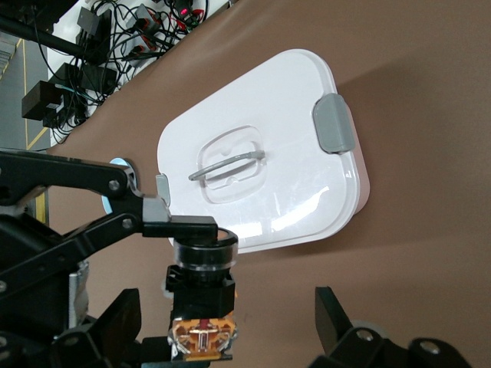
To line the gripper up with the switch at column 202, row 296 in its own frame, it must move 3 centimetres down.
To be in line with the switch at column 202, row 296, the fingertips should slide 2 centimetres left.
